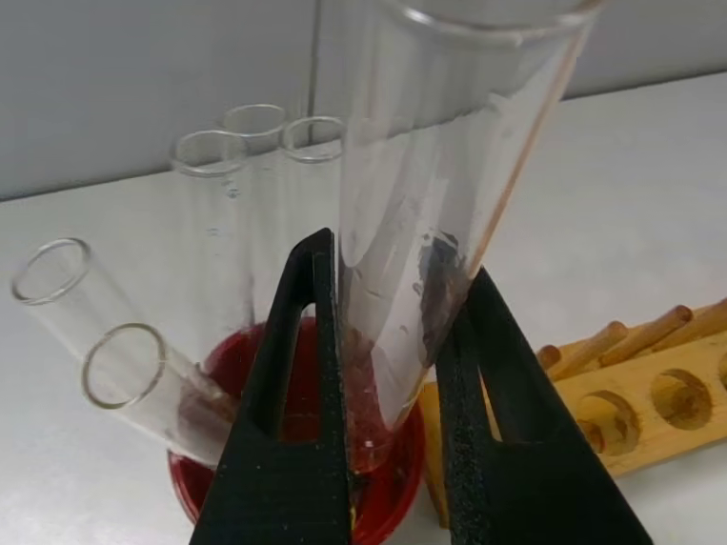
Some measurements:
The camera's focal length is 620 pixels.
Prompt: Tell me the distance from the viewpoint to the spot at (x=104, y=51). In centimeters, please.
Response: 26.4 cm

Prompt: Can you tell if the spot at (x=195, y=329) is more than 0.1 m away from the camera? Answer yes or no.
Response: Yes

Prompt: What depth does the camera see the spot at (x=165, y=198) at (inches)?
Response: 13.1 in

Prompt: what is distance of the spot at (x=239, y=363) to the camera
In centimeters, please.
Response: 20.8 cm

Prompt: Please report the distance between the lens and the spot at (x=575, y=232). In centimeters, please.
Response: 35.5 cm

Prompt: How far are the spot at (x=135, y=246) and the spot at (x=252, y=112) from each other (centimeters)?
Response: 9.4 cm

